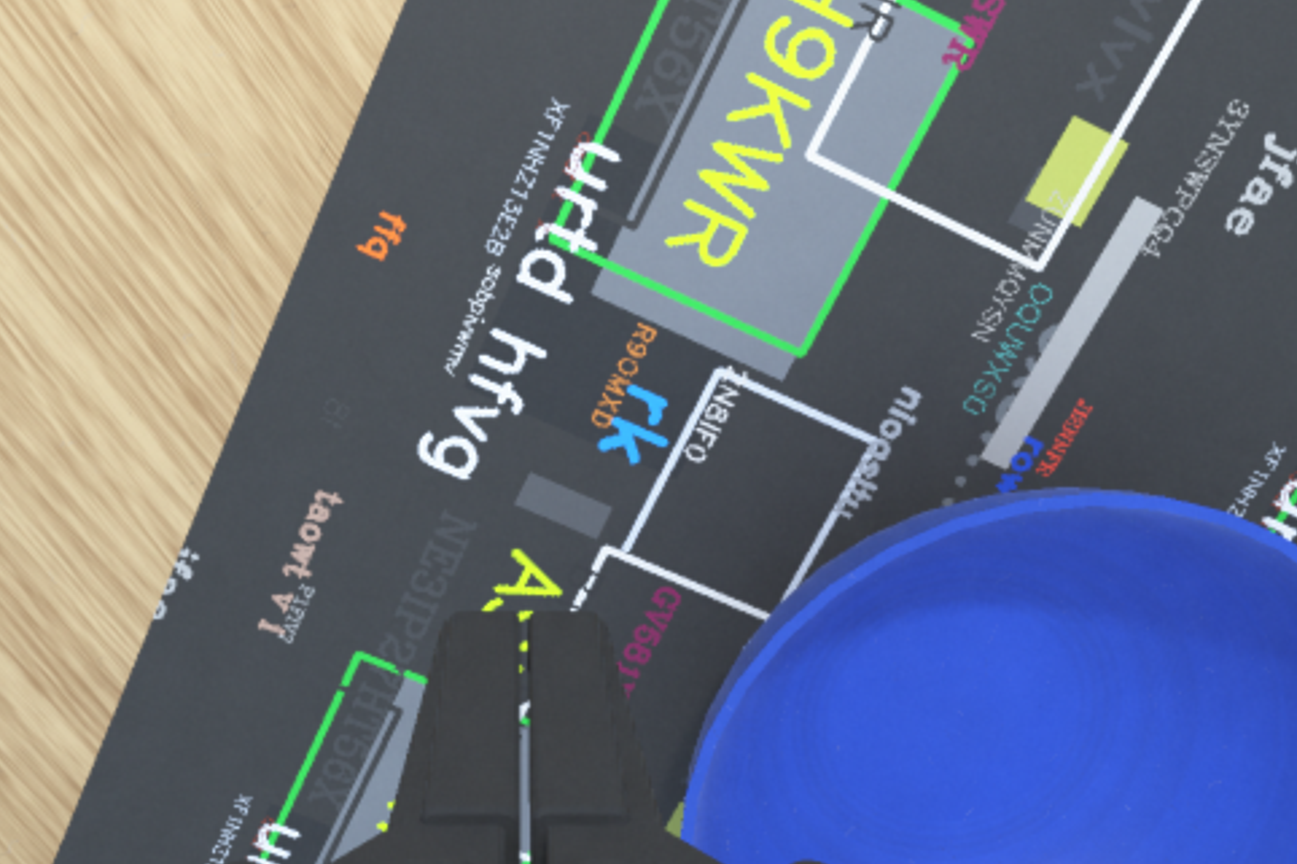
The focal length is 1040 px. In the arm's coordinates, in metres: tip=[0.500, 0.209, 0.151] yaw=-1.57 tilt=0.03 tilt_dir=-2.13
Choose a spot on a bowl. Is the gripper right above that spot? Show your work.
Bowl: at (1077, 781)
Where the gripper would land: (508, 373)
Error right in the picture ≈ 0.164 m
Error up in the picture ≈ -0.123 m
Picture right, in the arm's axes = (cos(yaw), sin(yaw)) = (cos(-1.57), sin(-1.57)) = (0.001, -1.000)
Picture up, in the arm's axes = (-sin(yaw), cos(yaw)) = (1.000, 0.001)
Move = error right × picture right + error up × picture up = 0.164 × (0.001, -1.000) + (-0.123) × (1.000, 0.001) = (-0.123, -0.164) m
Goal = tip + move = (0.500, 0.209) + (-0.123, -0.164) = (0.377, 0.045) m
Distance to move = √((-0.123)² + (-0.164)²) = 0.205 m
Lined up (within 0.02 m)? 0.205 ≥ 0.02, so no
